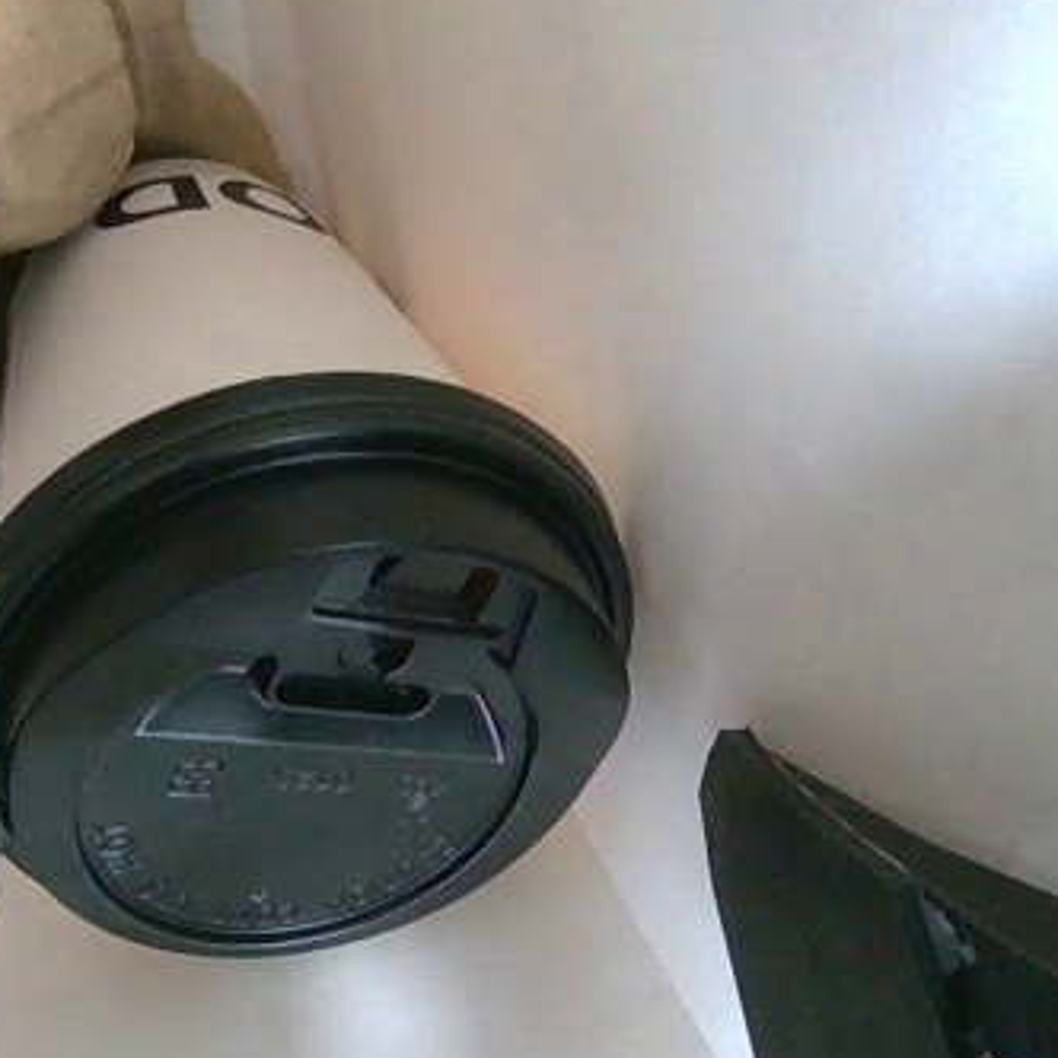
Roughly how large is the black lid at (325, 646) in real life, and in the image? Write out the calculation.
Real span ~ 7.6 cm
Edges: (8, 798), (607, 513)
Span in the image = sqrt((607 - 8)**2 + (798 - 513)**2) = 663 px
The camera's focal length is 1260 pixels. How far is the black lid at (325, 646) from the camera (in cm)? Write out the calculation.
Depth = focal length * real span / span in the image = 1260 * 7.6 / 663 = 14.4 cm
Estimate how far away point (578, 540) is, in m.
0.146
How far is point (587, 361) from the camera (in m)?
0.154
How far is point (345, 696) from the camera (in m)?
0.141
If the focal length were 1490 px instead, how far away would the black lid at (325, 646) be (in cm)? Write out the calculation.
Depth = focal length * real span / span in the image = 1490 * 7.6 / 663 = 17.1 cm
